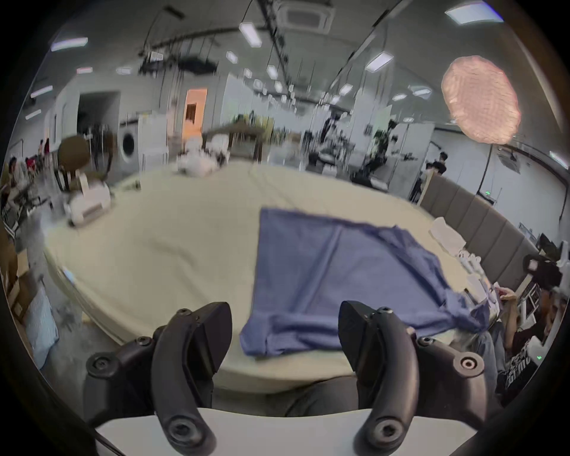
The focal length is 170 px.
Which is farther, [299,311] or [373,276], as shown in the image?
[373,276]

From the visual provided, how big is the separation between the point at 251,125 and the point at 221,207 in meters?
1.576

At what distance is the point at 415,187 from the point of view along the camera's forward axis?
2.558m

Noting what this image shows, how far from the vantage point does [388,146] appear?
2236mm

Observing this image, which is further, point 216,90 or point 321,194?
point 216,90

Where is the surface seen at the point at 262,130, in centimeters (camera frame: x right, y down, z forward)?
(-24.0, -102.5, 155.5)

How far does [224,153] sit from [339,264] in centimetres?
91.1

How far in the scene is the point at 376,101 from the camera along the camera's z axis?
4.313 metres

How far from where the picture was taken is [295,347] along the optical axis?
0.188m

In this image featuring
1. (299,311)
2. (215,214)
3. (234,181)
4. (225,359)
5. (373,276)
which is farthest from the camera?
(234,181)

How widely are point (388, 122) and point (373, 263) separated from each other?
3.078 meters

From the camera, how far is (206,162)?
0.731m

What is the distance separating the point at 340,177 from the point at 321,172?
1.538 ft

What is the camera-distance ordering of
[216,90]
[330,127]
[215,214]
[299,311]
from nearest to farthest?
[299,311] → [215,214] → [330,127] → [216,90]

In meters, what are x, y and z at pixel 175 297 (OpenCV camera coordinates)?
(-0.174, 0.109, 0.216)

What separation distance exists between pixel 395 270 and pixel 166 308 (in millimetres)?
523

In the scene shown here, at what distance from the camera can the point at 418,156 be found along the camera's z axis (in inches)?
87.74

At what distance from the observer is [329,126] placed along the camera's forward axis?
3613mm

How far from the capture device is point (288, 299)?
0.264m

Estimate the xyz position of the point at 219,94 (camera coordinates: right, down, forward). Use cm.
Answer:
(-262.9, -536.7, 498.1)

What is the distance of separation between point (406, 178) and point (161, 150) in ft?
12.684

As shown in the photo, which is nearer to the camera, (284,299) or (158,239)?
(284,299)

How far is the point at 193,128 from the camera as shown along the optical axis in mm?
5656
